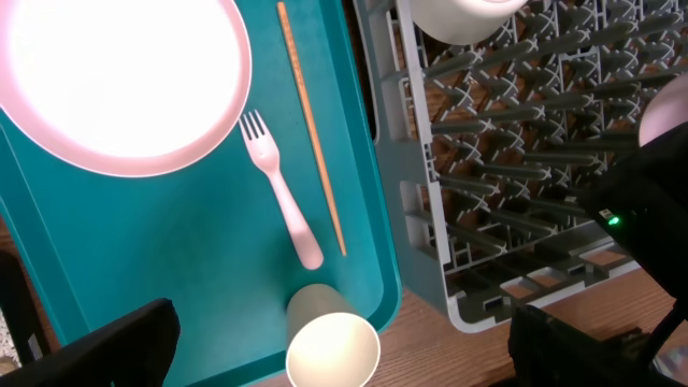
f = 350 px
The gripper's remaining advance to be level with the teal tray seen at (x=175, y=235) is 19.0 cm.
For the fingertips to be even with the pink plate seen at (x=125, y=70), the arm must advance 22.1 cm.
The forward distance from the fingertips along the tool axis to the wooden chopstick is 25.9 cm.
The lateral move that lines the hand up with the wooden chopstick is 4.3 cm left.
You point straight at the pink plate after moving 17.6 cm left and 3.9 cm up.
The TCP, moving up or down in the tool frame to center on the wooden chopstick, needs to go 3.5 cm up.
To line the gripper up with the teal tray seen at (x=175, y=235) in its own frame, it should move 15.0 cm left and 9.7 cm down.
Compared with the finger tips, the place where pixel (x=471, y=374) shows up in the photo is lower.
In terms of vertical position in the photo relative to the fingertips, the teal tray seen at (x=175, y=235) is further up.
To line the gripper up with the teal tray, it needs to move 15.0 cm left.
